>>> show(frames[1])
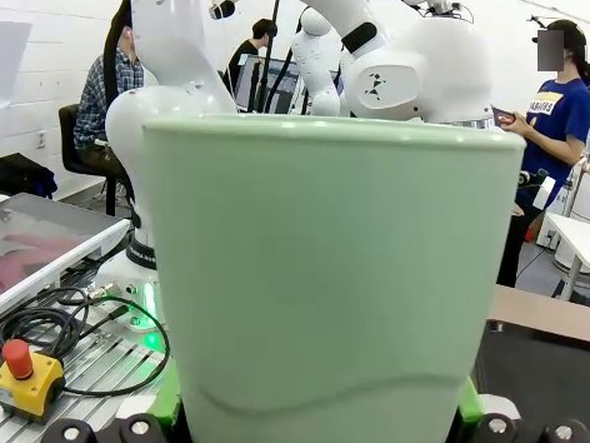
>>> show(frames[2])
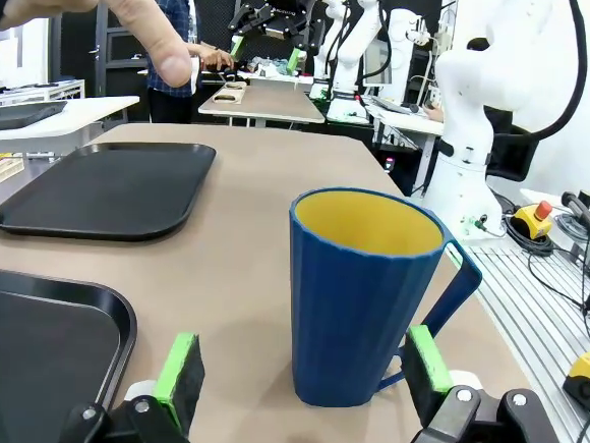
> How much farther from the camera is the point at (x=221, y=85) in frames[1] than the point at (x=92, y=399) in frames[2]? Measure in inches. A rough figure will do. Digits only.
20
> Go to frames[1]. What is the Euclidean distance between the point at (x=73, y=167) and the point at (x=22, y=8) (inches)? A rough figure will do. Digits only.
45
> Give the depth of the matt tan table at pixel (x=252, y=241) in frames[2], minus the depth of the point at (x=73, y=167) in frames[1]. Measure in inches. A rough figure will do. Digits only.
-76
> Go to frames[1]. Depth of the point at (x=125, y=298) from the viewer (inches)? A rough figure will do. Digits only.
28
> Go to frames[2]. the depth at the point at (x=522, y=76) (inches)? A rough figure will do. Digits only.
22
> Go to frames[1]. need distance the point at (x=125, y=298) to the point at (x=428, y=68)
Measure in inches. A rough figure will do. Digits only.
23
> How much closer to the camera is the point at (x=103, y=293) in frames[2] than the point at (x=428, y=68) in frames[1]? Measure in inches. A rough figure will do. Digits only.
9
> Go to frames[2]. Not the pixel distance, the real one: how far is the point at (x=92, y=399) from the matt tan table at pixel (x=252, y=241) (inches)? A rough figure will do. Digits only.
9
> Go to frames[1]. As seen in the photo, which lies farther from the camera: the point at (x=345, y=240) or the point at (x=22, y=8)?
point at (x=22, y=8)
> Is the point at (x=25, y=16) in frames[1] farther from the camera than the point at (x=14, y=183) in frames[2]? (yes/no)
No
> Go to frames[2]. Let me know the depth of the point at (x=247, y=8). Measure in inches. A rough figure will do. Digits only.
21
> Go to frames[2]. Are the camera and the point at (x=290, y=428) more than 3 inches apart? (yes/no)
Yes
